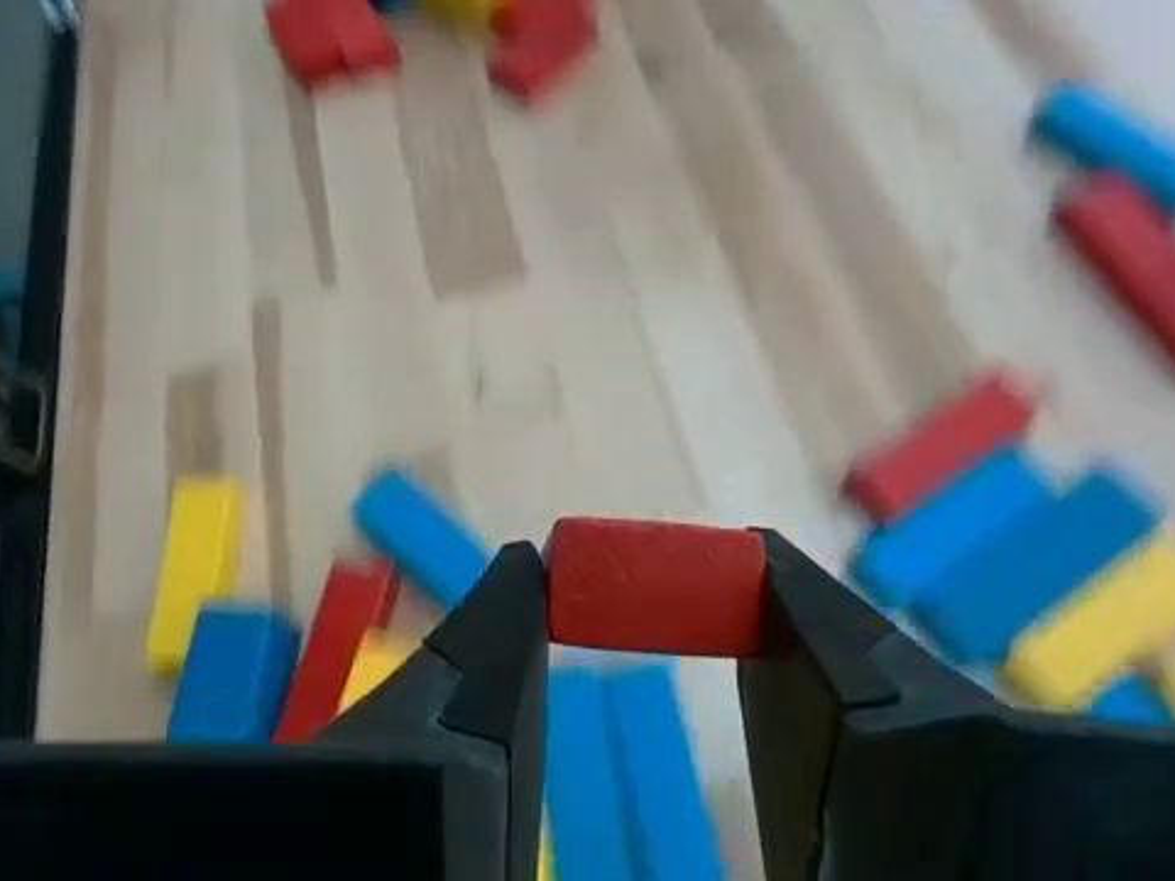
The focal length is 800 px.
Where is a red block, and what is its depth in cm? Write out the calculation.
Pixel: (654, 591)
Edges: (649, 652), (661, 521)
Size in the image = sqrt((661 - 649)^2 + (652 - 521)^2) = 132 px
Actual size: about 1.5 cm
Depth = focal length * actual size / size in the image = 800 * 1.5 / 132 = 9.1 cm
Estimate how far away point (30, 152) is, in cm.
45.2
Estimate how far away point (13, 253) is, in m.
0.422
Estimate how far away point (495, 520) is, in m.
0.319
